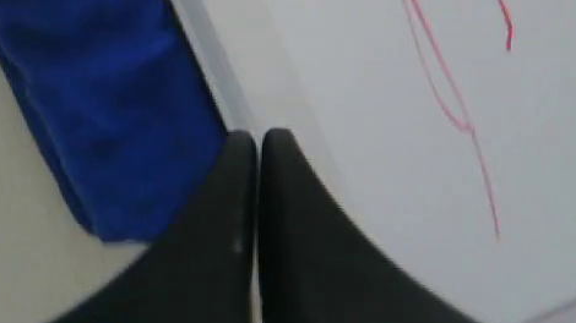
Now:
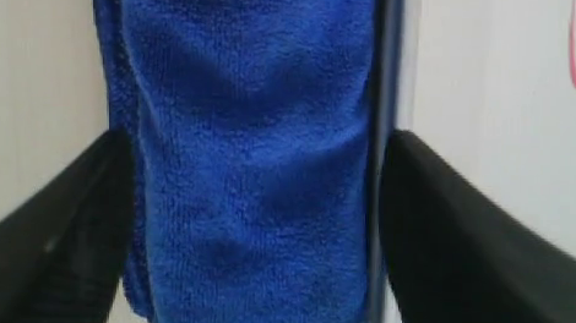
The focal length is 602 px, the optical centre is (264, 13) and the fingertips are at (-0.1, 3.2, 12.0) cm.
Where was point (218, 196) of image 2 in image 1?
[86, 107]
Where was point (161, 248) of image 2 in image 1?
[67, 155]
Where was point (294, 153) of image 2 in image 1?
[126, 63]
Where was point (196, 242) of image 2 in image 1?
[86, 142]
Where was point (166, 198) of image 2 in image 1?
[56, 124]
